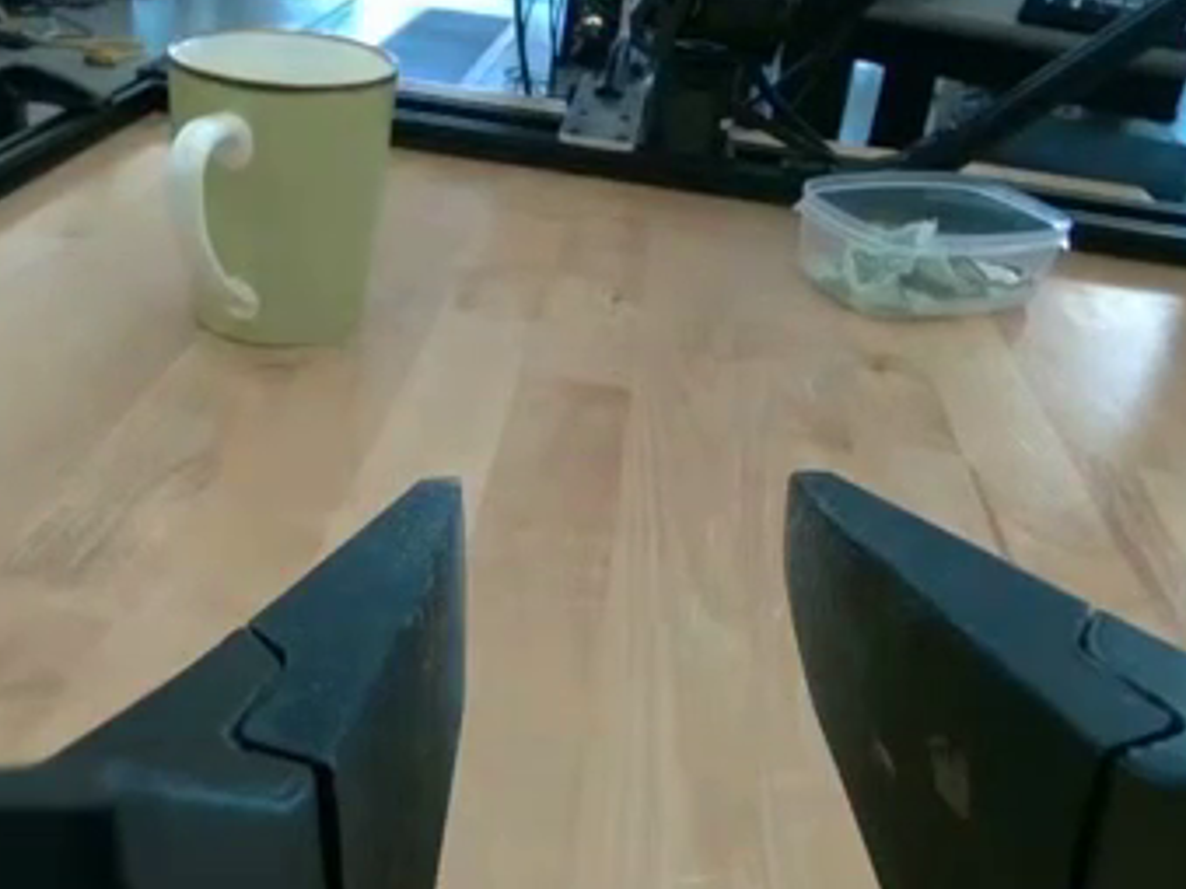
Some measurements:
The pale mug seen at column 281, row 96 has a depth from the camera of 434 millimetres.
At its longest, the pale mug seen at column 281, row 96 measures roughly 135 millimetres.
